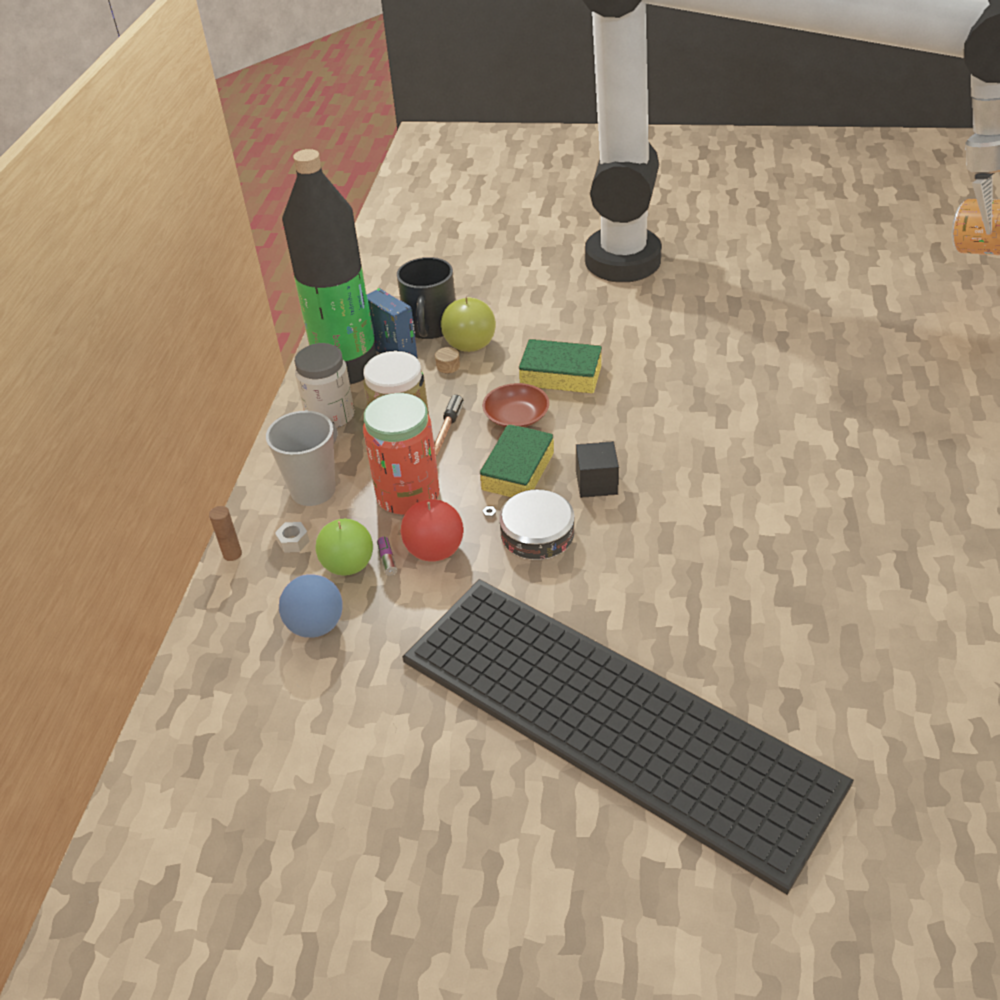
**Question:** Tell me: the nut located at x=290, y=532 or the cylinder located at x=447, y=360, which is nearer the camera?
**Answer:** The nut.

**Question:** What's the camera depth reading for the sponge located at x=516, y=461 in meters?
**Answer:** Approx. 1.30 m.

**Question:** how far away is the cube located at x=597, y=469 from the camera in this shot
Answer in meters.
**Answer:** Approx. 1.26 m.

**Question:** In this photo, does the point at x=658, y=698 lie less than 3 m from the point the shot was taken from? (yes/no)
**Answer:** Yes.

